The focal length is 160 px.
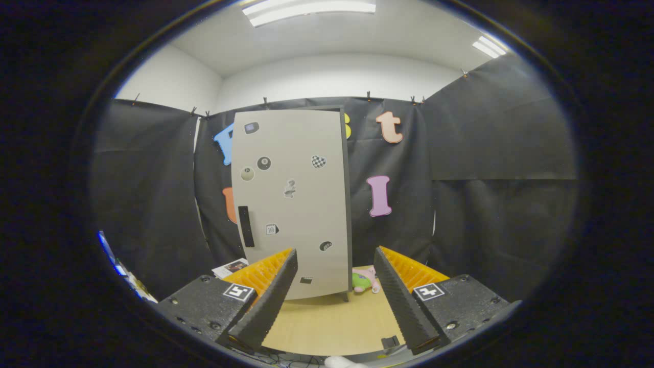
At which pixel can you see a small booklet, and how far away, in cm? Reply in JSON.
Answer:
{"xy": [232, 267], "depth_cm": 74.6}

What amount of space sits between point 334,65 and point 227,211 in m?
1.777

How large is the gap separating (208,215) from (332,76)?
1.733 metres

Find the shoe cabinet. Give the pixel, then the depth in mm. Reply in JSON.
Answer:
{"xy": [291, 204], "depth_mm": 493}

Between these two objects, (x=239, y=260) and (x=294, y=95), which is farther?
(x=294, y=95)

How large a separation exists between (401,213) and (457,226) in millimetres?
449

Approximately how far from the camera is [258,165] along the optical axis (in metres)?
0.452

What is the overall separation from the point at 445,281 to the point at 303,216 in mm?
471

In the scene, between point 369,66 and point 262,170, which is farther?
point 369,66

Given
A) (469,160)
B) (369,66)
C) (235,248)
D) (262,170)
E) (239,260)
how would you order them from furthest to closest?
(369,66), (235,248), (239,260), (469,160), (262,170)

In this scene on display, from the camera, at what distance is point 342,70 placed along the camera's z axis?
1.186m

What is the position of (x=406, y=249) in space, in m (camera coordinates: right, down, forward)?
(0.593, 0.580, 1.121)

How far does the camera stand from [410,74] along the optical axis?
45.54 inches

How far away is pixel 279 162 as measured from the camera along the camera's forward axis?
0.475 metres

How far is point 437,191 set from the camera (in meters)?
1.033

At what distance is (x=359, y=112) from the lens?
115.0 centimetres

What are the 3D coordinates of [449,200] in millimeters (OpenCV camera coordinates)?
(800, 113, 907)

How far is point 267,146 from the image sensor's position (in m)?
0.460

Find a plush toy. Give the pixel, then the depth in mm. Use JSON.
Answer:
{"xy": [364, 281], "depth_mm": 677}

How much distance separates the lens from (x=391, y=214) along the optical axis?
3.702 feet
